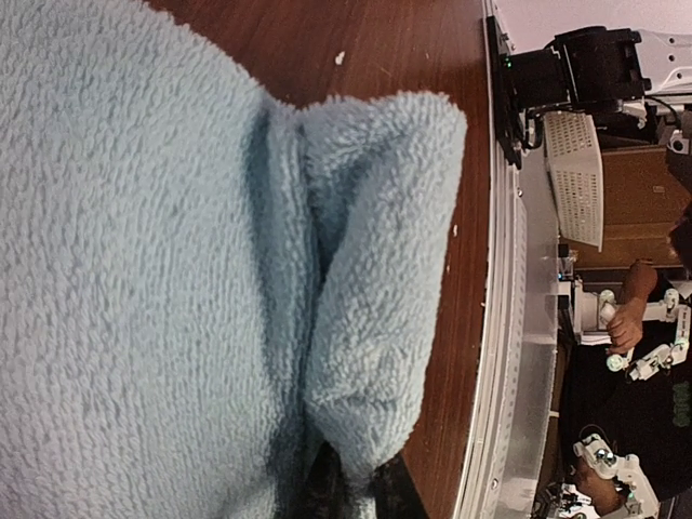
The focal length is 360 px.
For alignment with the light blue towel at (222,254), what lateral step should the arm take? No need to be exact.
left by 3 cm
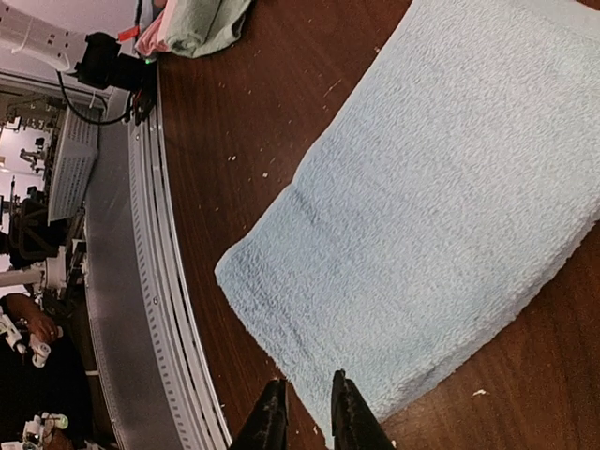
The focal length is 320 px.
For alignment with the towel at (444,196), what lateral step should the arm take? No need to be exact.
right by 7 cm
